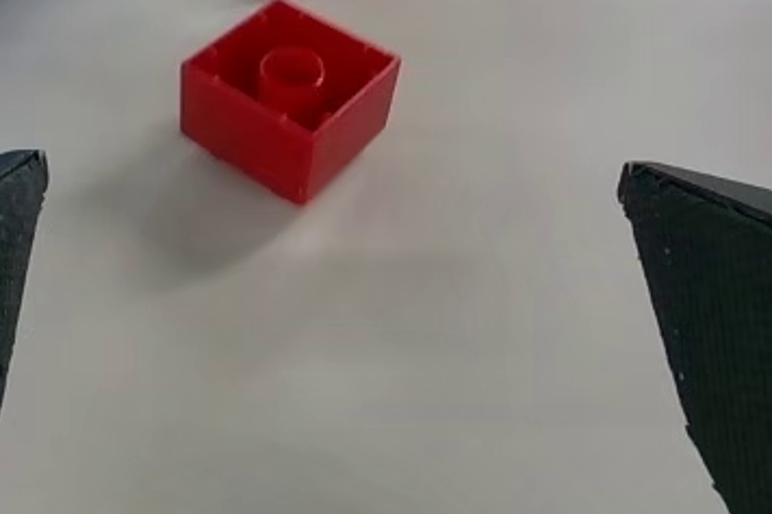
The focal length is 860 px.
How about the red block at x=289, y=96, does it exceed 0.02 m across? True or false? true
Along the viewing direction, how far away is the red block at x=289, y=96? around 0.165 m
